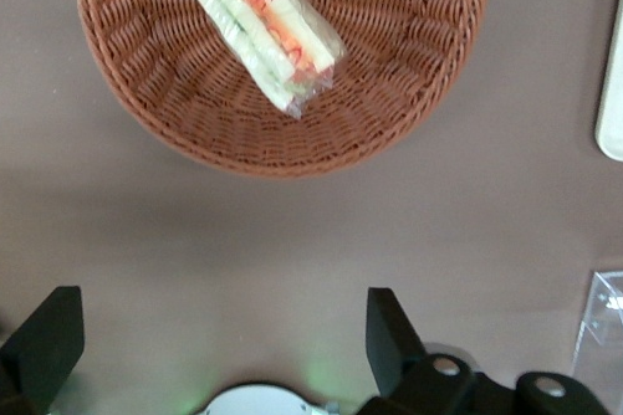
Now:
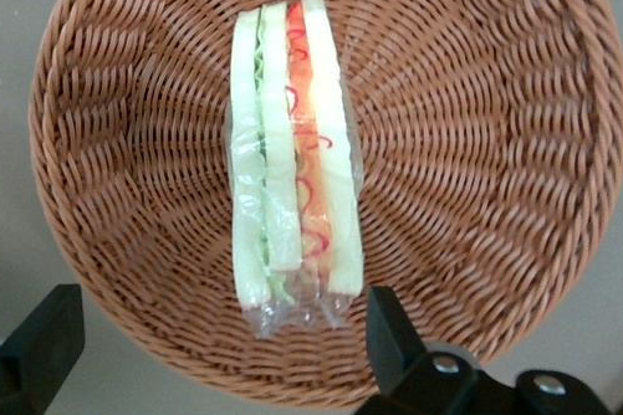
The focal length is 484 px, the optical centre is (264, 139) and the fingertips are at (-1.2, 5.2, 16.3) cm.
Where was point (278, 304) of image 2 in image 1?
[296, 97]
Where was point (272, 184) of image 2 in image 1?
[257, 41]
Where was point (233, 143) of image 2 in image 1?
[224, 35]
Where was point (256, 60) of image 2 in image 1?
out of view
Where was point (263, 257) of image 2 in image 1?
[275, 81]
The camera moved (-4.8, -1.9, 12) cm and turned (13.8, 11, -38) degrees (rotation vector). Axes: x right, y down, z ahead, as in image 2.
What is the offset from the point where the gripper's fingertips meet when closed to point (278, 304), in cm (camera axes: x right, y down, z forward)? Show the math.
Same point in image 1: (296, 97)
Lens distortion: small
Corrected for the turn = (296, 97) rotated by (-13.8, -11, 38) degrees = (190, 205)
Disparity in y = 205 − 304 = -99 px
Pixels from centre = 205 − 139 = 66 px
Depth = (focal length × move down − pixels from centre × move ahead) / disparity = (484 × (-1.9) − 66 × 12) / (-99) = (-919.6 − 792) / (-99) = -1711.6 / (-99) = 17.3 cm
Right of the camera = (x − centre x) × depth / focal length = (278 − 264) × 17.3 / 484 = 0.5 cm
Down from the camera = (y − centre y) × depth / focal length = (304 − 139) × 17.3 / 484 = 5.9 cm
From the fingertips = (right, down, depth) − fingertips = (0.5, 5.9, 17.3) − (-1.2, 5.2, 16.3) = (1.7, 0.7, 1.0) cm
Is that point where the fingertips would close? maybe
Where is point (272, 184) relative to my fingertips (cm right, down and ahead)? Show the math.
Same point in image 1: (257, 41)
Lens distortion: small
Corrected for the turn = (257, 41) rotated by (-13.8, -11, 38) degrees = (195, 137)
Disparity in x = 195 − 272 = -77 px
Pixels from centre = 195 − 264 = -69 px
Depth = (focal length × move right − pixels from centre × move ahead) / disparity = (484 × (-4.8) − (-69) × 12) / (-77) = (-2323.2 − (-828)) / (-77) = -1495.2 / (-77) = 19.4 cm
Right of the camera = (x − centre x) × depth / focal length = (272 − 264) × 19.4 / 484 = 0.3 cm
Down from the camera = (y − centre y) × depth / focal length = (184 − 139) × 19.4 / 484 = 1.8 cm
From the fingertips = (right, down, depth) − fingertips = (0.3, 1.8, 19.4) − (-1.2, 5.2, 16.3) = (1.5, -3.4, 3.1) cm
Is that point where the fingertips would close? no
